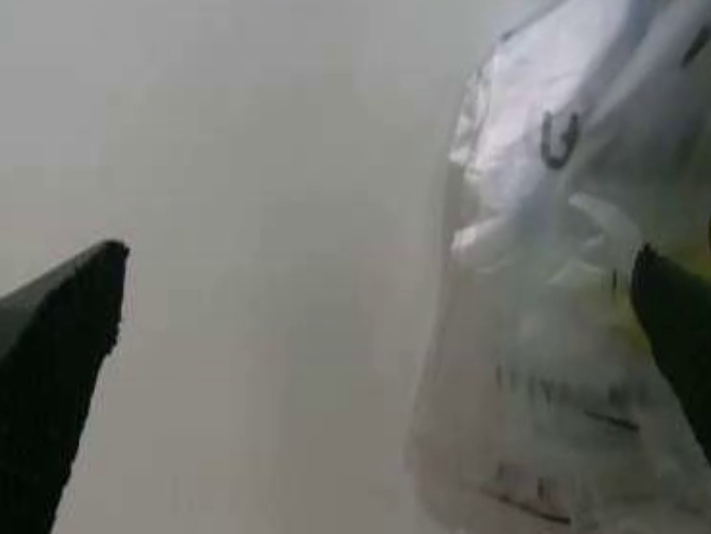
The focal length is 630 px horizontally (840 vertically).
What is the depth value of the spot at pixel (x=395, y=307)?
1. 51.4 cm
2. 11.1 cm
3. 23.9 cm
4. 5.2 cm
1
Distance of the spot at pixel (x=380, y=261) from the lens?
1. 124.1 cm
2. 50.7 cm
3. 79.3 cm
2
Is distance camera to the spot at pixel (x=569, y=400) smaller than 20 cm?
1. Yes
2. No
2
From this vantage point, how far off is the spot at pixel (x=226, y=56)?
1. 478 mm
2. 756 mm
1
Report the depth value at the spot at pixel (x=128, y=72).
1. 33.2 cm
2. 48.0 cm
2
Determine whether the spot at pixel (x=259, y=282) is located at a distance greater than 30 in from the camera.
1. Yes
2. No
2
